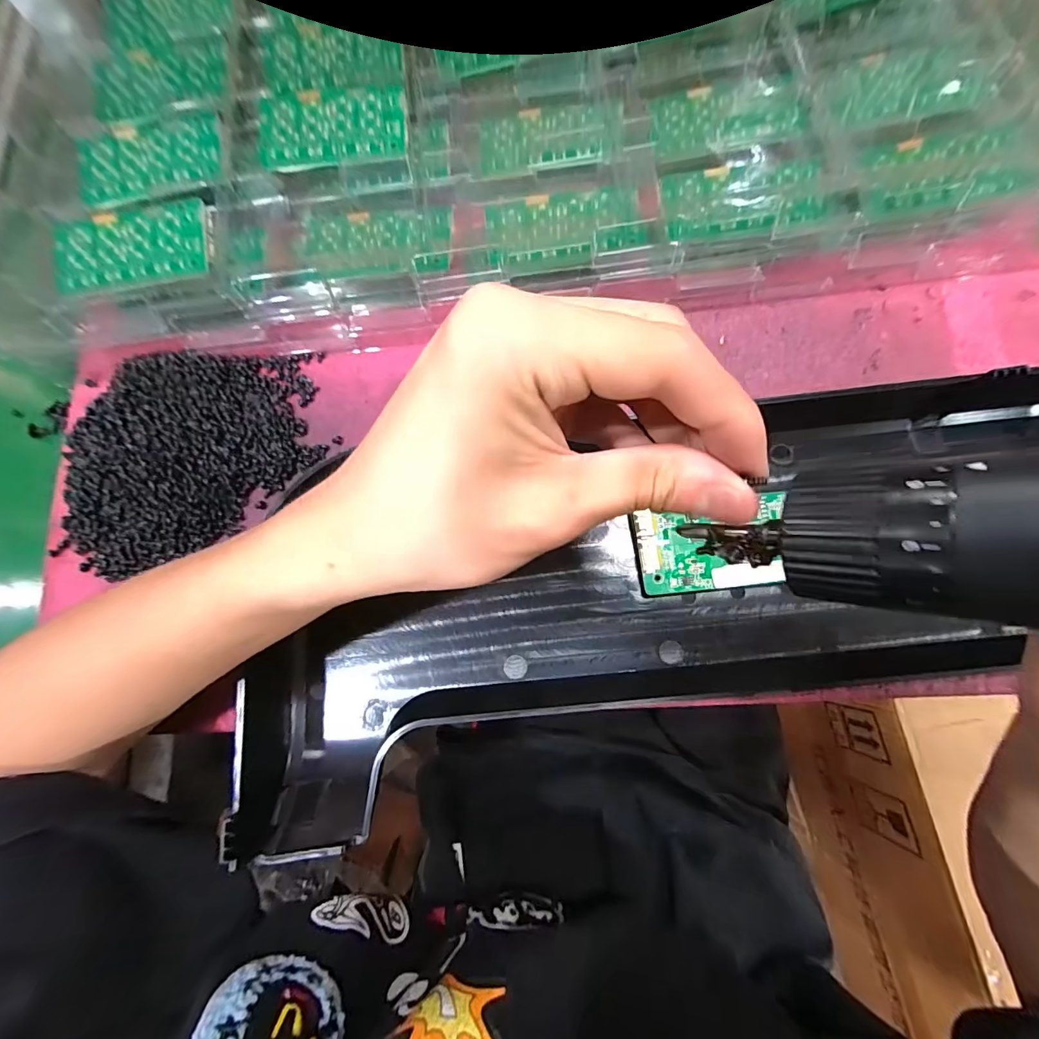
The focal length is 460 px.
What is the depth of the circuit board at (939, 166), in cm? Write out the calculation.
Edges: (861, 191), (1038, 171)
Actual size ~ 10.8 cm
Size in pixels = sqrt((1038 - 861)**2 + (191 - 171)**2) = 178 px
Distance from the camera = focal length * actual size / size in pixels = 460 * 10.8 / 178 = 27.9 cm
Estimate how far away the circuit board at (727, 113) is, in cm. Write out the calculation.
Edges: (651, 136), (804, 107)
Actual size ~ 10.0 cm
Size in pixels = sqrt((804 - 651)**2 + (136 - 107)**2) = 156 px
Distance from the camera = focal length * actual size / size in pixels = 460 * 10.0 / 156 = 29.5 cm
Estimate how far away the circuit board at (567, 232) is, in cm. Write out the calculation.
Edges: (485, 241), (649, 223)
Actual size ~ 10.1 cm
Size in pixels = sqrt((649 - 485)**2 + (241 - 223)**2) = 165 px
Distance from the camera = focal length * actual size / size in pixels = 460 * 10.1 / 165 = 28.2 cm
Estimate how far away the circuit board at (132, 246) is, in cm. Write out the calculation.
Edges: (54, 258), (206, 233)
Actual size ~ 9.1 cm
Size in pixels = sqrt((206 - 54)**2 + (258 - 233)**2) = 154 px
Distance from the camera = focal length * actual size / size in pixels = 460 * 9.1 / 154 = 27.2 cm
